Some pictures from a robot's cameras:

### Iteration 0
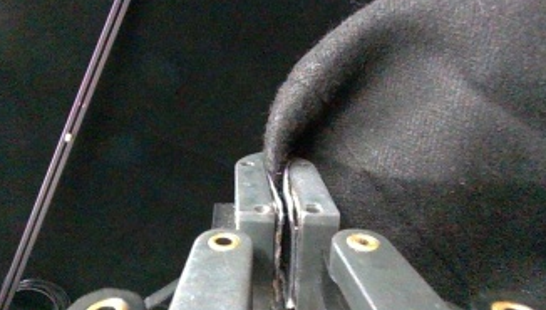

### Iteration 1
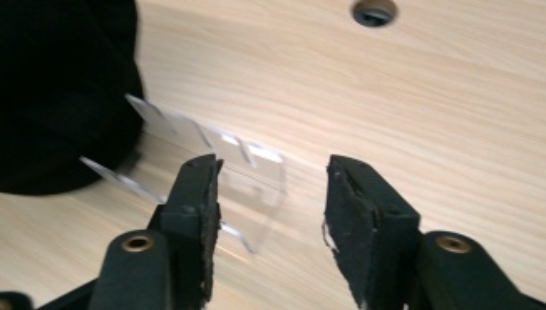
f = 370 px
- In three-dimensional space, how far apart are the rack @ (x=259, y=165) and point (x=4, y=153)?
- 0.6ft.
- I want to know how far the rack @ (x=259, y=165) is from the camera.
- 1.0ft.
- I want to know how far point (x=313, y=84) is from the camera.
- 1.2ft.
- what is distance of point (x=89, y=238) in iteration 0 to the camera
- 3.9ft.
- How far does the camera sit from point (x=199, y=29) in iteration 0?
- 3.6ft.
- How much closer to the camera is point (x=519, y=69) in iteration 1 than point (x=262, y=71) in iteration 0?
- 2.8ft.
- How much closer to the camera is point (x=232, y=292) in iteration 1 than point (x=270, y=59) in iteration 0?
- 3.0ft.
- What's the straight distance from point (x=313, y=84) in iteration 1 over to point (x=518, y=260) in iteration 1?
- 0.7ft.
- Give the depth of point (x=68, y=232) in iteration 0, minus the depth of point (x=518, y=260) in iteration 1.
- 2.8ft.
